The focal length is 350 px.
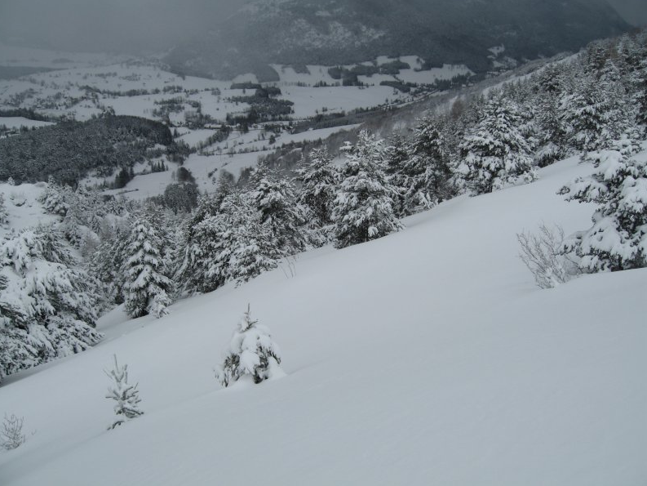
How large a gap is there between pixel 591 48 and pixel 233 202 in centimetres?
8402

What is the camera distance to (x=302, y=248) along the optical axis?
29.5 m

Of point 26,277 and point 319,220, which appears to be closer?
point 26,277

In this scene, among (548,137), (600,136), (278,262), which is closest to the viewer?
(278,262)

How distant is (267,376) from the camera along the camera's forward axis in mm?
5144

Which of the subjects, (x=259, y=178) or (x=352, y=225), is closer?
(x=352, y=225)

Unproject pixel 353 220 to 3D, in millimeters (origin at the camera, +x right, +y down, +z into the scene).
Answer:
(1811, -1332, 20959)

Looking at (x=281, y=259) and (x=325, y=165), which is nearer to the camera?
(x=281, y=259)

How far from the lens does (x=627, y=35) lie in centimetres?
6692

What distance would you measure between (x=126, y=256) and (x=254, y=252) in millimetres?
13187

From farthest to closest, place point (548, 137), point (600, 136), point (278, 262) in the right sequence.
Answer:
point (548, 137)
point (600, 136)
point (278, 262)

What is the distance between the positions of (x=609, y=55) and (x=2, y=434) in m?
92.1

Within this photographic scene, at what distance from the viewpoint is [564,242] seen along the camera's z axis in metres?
6.52

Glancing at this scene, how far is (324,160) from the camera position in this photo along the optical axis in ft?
97.4

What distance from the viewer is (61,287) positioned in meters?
17.5

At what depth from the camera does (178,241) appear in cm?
3772

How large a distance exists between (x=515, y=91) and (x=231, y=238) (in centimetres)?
6494

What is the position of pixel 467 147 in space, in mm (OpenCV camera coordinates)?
(10412, -6894, 25125)

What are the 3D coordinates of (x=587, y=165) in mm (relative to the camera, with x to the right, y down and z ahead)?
(13161, -3876, 17421)

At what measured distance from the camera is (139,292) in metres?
26.7

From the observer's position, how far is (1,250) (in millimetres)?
16519

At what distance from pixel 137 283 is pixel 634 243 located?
28.2m

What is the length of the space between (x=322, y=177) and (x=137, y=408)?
25842mm
